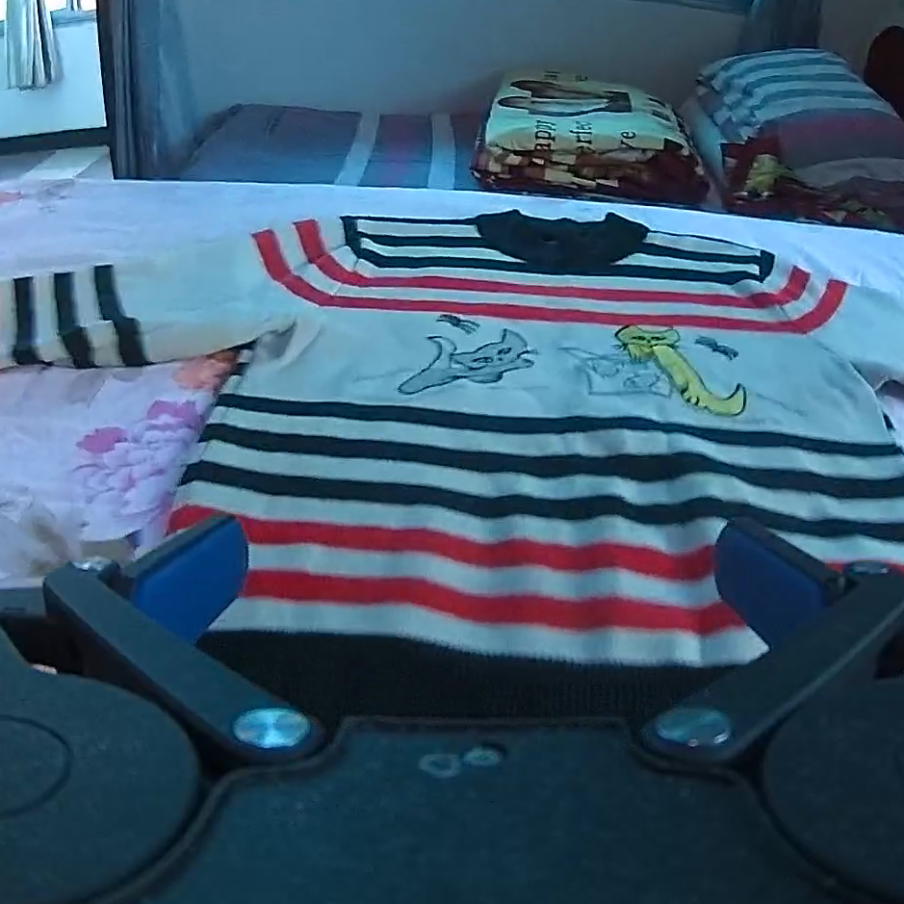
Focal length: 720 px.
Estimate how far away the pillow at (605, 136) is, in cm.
153.0
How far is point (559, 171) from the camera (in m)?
1.455
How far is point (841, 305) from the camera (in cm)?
57.6
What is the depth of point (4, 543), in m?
0.298
